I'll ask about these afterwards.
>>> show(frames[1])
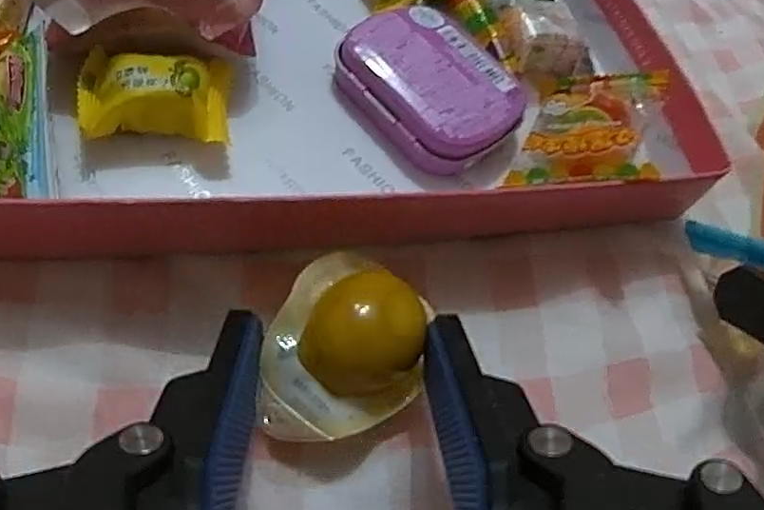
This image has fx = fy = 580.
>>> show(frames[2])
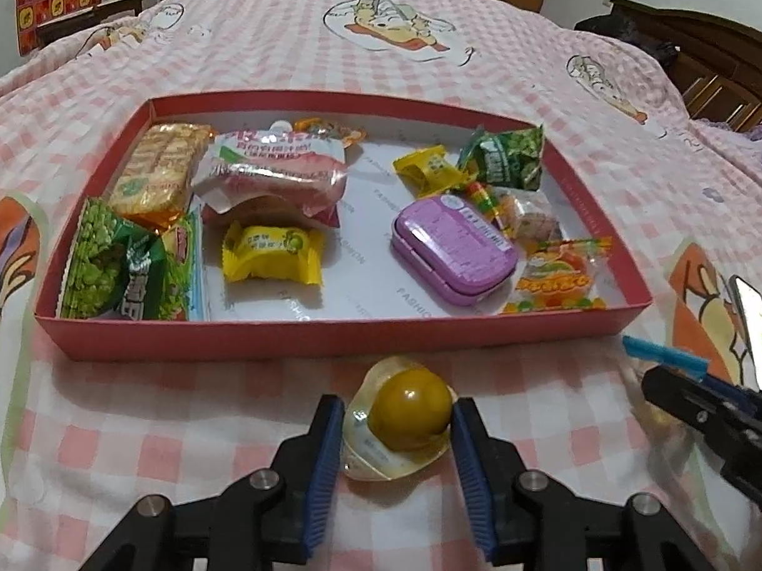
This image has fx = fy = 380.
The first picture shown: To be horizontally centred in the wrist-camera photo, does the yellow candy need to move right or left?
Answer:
Right.
